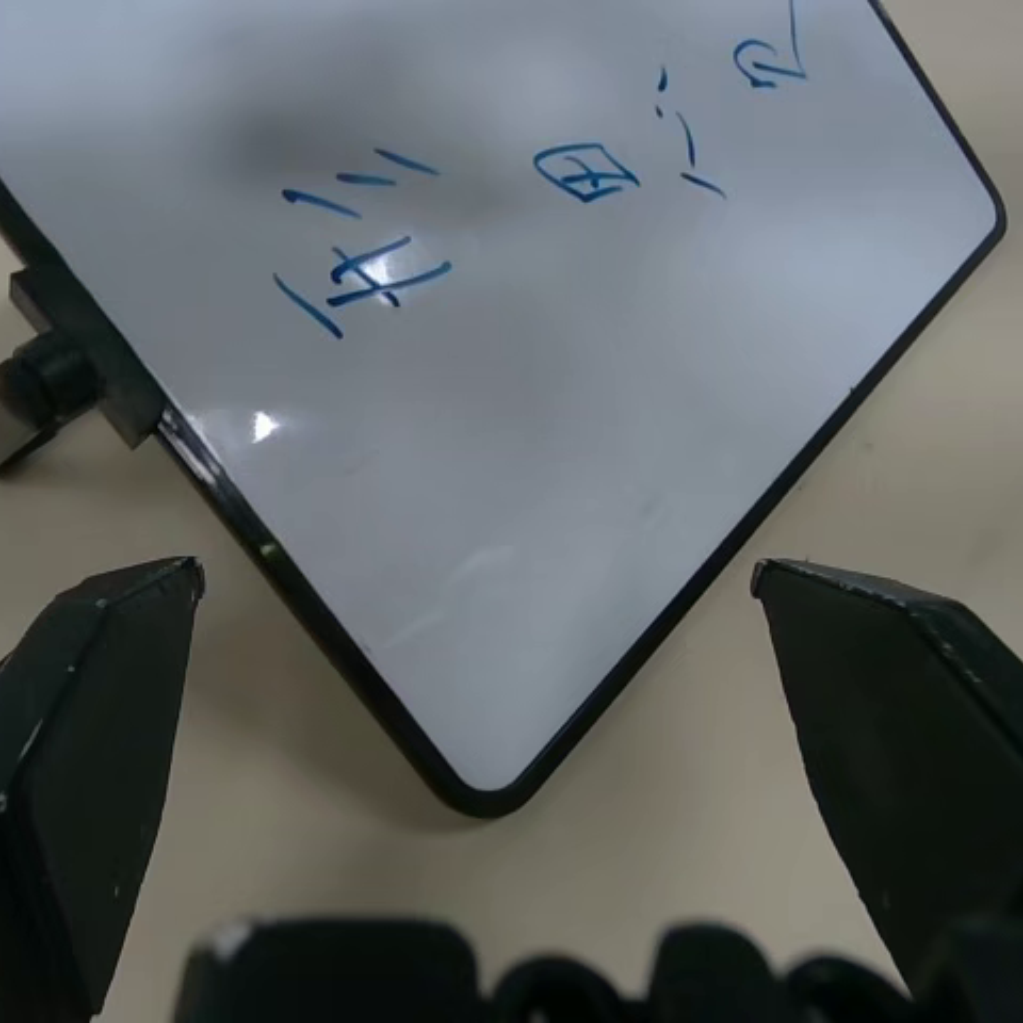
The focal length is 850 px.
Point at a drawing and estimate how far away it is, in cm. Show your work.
Position in the image: (563, 165)
Endpoints: (576, 143), (595, 198)
Span in the image = √((595 - 576)² + (198 - 143)²) = 58 px
Real span ≈ 1.4 cm
Distance from the camera = focal length · real span / span in the image = 850 · 1.4 / 58 = 20.5 cm
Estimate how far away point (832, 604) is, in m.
0.09
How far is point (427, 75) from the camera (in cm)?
18.7
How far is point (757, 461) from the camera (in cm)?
20.4
